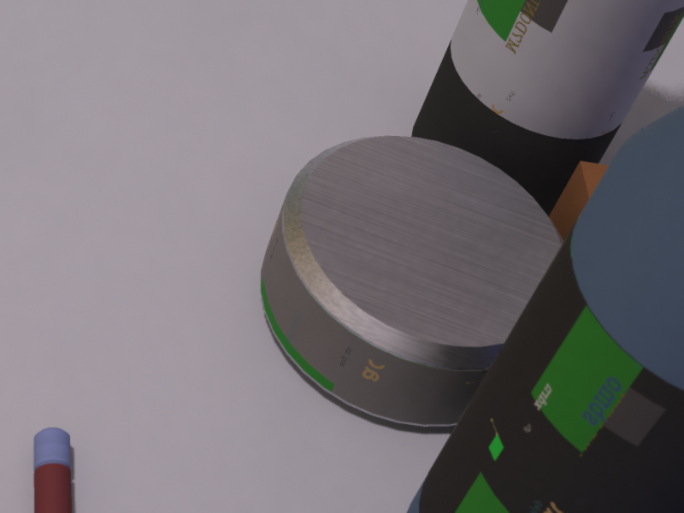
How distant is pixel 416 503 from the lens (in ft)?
1.195

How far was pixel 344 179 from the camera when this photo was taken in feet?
1.316

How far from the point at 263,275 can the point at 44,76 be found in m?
0.102

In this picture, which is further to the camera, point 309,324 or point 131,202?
point 131,202

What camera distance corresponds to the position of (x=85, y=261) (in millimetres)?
402

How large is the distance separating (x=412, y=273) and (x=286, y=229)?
1.41 inches

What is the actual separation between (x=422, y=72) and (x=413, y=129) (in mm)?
33

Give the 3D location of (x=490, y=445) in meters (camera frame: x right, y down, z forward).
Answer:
(0.033, 0.042, 0.320)

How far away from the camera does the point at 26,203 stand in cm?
41.0

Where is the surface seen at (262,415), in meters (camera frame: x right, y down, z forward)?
(-0.021, 0.043, 0.384)

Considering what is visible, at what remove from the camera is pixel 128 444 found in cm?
36.7

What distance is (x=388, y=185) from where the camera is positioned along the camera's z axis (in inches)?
15.92

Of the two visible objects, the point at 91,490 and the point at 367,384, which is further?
the point at 367,384

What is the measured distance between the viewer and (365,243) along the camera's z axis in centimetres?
38.7

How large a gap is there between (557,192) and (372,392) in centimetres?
10.8

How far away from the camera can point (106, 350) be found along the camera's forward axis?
0.384 metres

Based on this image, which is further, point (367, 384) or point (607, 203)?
point (367, 384)
